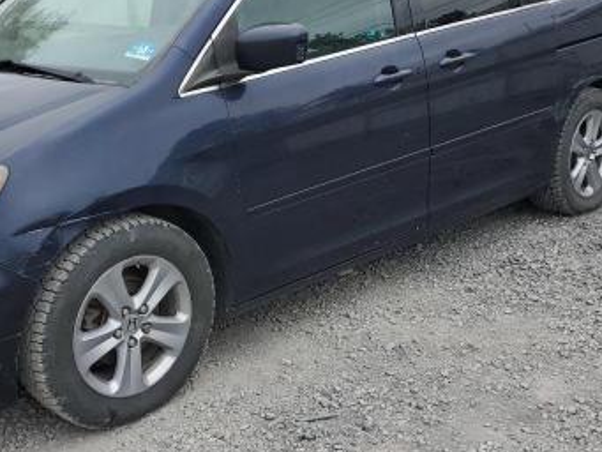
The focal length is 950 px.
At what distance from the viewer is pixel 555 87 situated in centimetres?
488

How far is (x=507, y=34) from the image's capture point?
455 centimetres

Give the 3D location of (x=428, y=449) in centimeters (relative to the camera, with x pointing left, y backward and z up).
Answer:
(-41, -322, -73)

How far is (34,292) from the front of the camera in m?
2.94

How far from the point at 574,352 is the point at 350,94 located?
1347mm

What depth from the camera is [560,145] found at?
5.05m

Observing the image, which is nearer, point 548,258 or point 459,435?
point 459,435

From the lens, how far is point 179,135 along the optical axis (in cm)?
327

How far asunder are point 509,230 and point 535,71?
0.93 m

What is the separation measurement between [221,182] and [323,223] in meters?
0.59

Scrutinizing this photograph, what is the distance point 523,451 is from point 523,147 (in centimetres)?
197

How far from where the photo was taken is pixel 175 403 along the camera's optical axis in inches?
137

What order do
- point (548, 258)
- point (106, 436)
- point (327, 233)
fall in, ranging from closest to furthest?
point (106, 436)
point (327, 233)
point (548, 258)

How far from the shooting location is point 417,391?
3590 millimetres

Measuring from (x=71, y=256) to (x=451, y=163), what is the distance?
198cm

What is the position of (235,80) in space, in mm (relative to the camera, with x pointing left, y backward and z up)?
(241, -3467, 539)

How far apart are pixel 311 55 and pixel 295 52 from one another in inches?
11.7

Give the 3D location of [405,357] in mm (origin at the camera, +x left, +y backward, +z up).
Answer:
(-408, -3852, -518)

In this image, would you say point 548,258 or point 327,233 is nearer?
point 327,233

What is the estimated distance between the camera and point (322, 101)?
3.71 m

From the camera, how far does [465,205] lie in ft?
14.9

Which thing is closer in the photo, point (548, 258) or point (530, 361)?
point (530, 361)

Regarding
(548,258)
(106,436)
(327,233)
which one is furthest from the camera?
(548,258)
